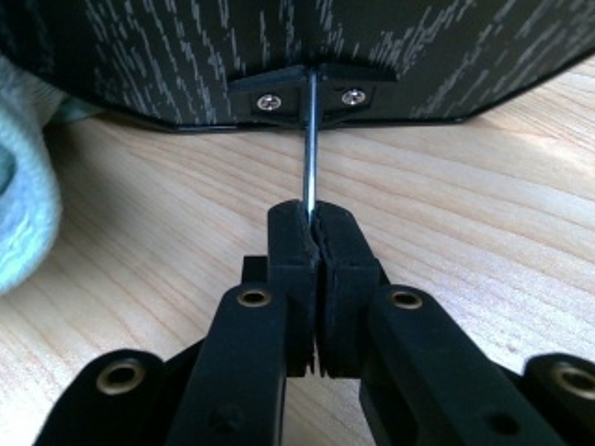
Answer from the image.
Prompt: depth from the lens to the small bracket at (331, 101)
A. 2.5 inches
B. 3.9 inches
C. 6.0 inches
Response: B

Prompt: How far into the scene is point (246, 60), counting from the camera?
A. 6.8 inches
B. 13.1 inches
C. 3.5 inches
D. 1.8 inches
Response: C

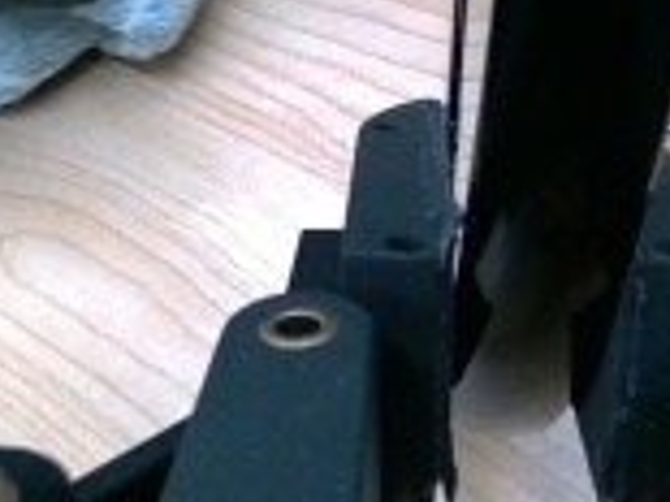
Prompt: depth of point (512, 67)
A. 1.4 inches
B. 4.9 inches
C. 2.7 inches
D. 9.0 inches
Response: C

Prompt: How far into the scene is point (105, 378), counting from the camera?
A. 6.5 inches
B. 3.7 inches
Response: A

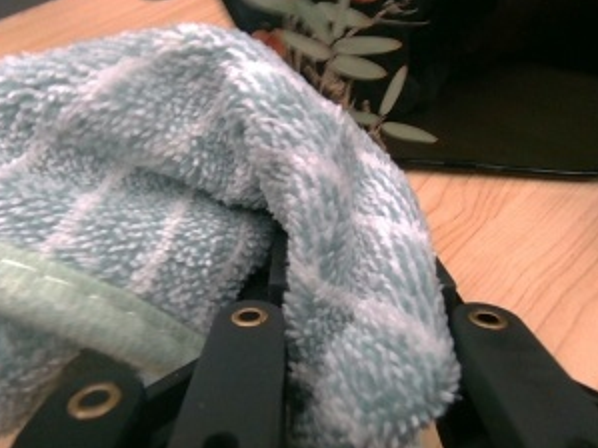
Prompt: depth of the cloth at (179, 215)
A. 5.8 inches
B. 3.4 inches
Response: B

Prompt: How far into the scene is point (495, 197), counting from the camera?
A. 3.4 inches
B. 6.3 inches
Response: B

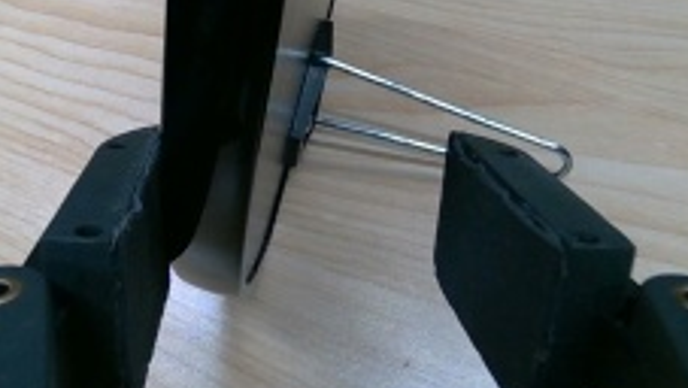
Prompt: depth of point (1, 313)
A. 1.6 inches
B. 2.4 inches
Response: B

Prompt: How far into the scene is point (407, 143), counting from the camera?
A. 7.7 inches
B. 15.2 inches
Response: A

